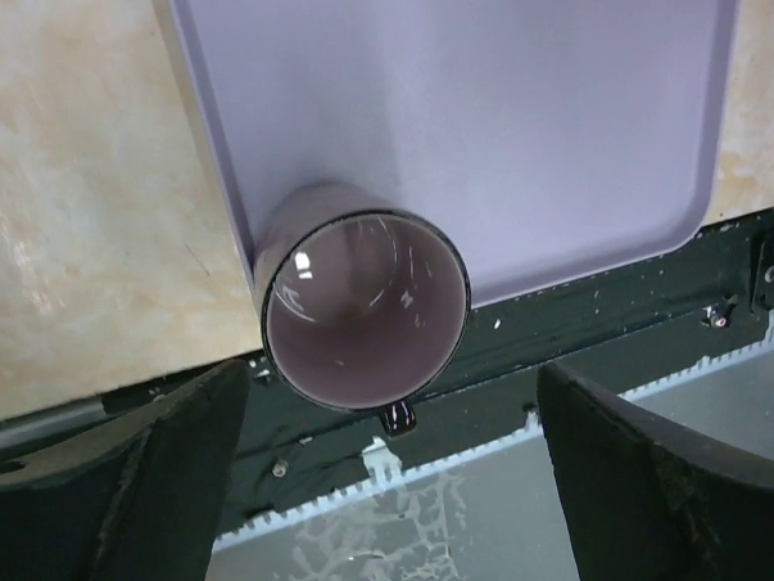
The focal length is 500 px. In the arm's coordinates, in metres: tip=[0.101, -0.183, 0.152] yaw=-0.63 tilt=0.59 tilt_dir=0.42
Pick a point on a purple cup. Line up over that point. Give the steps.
Purple cup: at (362, 294)
Spot straight below the gripper: (316, 260)
Offset right in the picture ≈ 0.025 m
Offset up in the picture ≈ -0.022 m
Picture right, in the arm's axes = (cos(yaw), sin(yaw)) = (cos(-0.63), sin(-0.63)) = (0.808, -0.589)
Picture up, in the arm's axes = (-sin(yaw), cos(yaw)) = (0.589, 0.808)
Move = offset right * picture right + offset up * picture up = 0.025 * (0.808, -0.589) + (-0.022) * (0.589, 0.808) = (0.007, -0.033) m
New position = tip + move = (0.101, -0.183) + (0.007, -0.033) = (0.108, -0.216) m
Length of the move = sqrt(0.007^2 + (-0.033)^2) = 0.034 m
Already lined up (within 0.02 m)? 0.034 >= 0.02, so no
